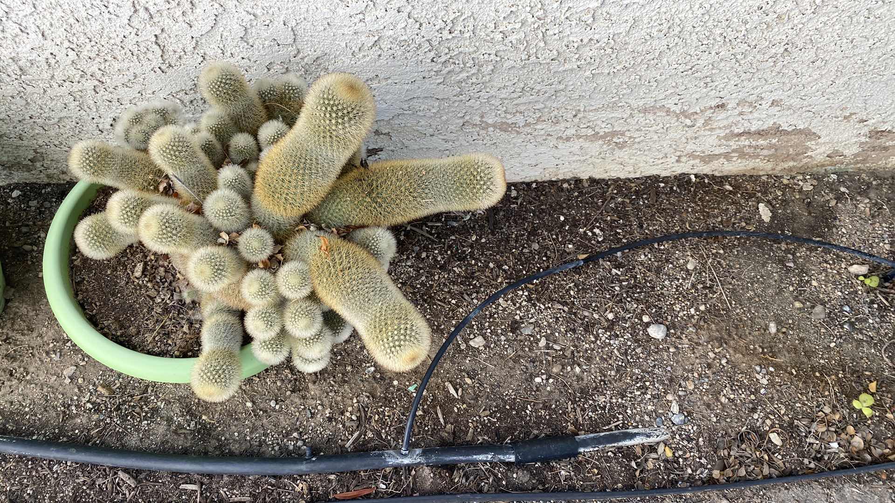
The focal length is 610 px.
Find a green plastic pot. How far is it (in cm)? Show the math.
Position in the image: (79, 320)
Edge pixels: (46, 234), (170, 380)
Apparent span = sqrt((170 - 46)^2 + (380 - 234)^2) = 192 px
Real span: about 15.0 cm
Distance from the camera = focal length * real span / apparent span = 610 * 15.0 / 192 = 47.7 cm
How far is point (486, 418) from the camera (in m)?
0.552
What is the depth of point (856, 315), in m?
0.610
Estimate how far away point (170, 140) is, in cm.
40.0
